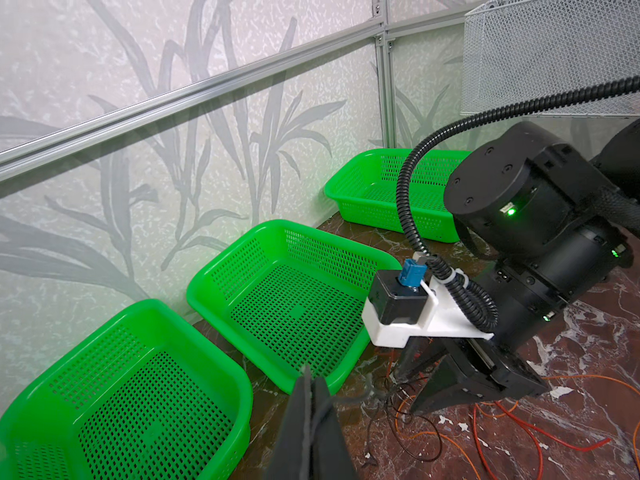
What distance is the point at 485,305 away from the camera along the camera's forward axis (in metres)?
0.199

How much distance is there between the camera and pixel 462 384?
0.216 meters

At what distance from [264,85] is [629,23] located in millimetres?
609

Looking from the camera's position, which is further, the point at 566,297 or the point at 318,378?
the point at 566,297

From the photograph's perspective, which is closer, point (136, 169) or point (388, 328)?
point (388, 328)

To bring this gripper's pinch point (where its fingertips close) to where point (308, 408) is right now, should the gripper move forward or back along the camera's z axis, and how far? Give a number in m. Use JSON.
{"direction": "back", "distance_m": 0.018}

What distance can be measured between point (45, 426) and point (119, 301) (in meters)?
0.200

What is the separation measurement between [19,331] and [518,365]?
67.6 centimetres

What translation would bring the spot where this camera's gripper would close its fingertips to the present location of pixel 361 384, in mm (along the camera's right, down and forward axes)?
(67, 156, 321)

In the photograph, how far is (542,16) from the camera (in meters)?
0.487

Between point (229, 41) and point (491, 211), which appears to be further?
point (229, 41)

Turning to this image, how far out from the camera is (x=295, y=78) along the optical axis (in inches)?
24.71

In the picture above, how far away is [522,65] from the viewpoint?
0.522 meters

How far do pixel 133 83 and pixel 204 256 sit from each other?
0.327m

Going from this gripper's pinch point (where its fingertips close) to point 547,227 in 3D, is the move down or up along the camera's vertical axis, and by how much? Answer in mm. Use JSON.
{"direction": "up", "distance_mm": 58}

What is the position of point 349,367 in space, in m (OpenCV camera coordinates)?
(0.036, 0.150, 0.341)

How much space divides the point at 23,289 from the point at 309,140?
618 mm

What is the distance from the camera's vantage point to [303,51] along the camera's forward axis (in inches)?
22.96

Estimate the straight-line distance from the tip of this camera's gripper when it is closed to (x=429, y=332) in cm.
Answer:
13.4

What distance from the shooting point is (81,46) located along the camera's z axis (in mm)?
380

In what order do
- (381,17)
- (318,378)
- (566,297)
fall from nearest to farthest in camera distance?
(318,378) < (566,297) < (381,17)

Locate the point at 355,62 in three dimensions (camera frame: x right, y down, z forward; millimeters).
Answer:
(95, -451, 732)

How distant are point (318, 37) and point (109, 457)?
33.78 inches

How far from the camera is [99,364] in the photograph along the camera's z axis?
19.09 inches

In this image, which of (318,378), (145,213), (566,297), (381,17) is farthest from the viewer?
(381,17)

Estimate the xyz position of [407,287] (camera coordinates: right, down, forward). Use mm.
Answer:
(62, 31, 195)

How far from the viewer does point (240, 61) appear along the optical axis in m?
0.534
